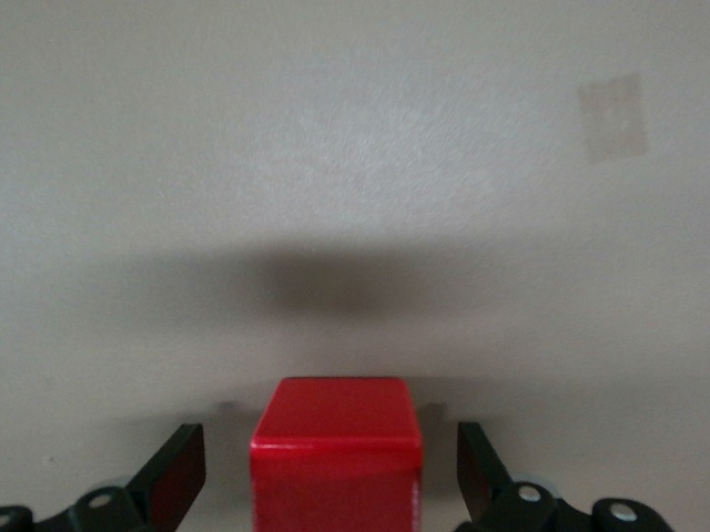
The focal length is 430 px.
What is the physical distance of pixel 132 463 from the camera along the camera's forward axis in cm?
15.7

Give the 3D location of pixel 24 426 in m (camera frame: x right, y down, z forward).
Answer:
(-0.121, 0.056, 0.155)

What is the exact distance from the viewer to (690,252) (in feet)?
0.494

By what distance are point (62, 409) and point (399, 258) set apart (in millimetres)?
133

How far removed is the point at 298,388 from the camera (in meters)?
0.145

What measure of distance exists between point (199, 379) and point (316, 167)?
8.6 centimetres

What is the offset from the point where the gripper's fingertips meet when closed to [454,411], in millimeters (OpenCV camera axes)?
(45, -11, -9)

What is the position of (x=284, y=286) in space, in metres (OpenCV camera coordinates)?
(-0.026, 0.005, 0.151)

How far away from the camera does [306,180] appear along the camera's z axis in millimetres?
148

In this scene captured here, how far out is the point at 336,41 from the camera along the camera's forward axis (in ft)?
0.471

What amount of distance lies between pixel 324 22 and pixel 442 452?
156 millimetres

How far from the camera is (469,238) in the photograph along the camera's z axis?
150 mm

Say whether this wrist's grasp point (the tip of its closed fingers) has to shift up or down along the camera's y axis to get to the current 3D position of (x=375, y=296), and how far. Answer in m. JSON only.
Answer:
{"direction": "up", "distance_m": 0.053}

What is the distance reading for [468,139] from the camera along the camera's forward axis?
14.7cm

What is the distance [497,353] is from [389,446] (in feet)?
0.196

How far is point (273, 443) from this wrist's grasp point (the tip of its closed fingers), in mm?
55

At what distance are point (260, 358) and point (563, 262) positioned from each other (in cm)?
11.2

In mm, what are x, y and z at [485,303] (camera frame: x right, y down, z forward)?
(45, 11, 152)

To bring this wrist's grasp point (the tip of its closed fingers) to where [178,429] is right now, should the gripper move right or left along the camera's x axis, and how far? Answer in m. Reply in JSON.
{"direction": "left", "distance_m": 0.050}

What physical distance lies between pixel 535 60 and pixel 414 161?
0.053 meters

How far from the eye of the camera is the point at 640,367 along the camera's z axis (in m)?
0.154

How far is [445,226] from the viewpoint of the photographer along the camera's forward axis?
14.9 cm
